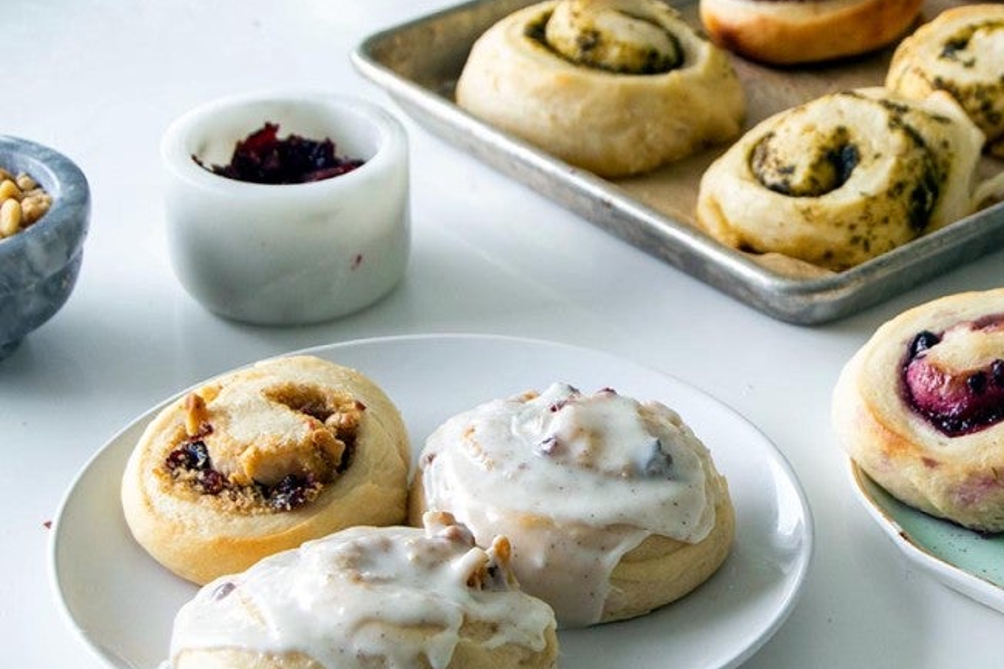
Query: Which one is more distant from the lens: the pesto swirl roll at column 842, row 178 or the white ceramic plate at column 589, row 657? Use a full sentence.
Result: In terms of distance to the camera, between the pesto swirl roll at column 842, row 178 and the white ceramic plate at column 589, row 657 the larger belongs to the pesto swirl roll.
Query: The dark jam swirl roll at column 981, row 398 and the cinnamon roll at column 370, row 638: which one is nearer to the camera? Use a full sentence.
Result: From the camera's viewpoint, the closer of the dark jam swirl roll at column 981, row 398 and the cinnamon roll at column 370, row 638 is the cinnamon roll.
Query: How far are the pesto swirl roll at column 842, row 178 and the cinnamon roll at column 370, row 638 from each other in inches? Use a full sentence.
Result: From the pesto swirl roll at column 842, row 178 to the cinnamon roll at column 370, row 638 it is 13.4 in.
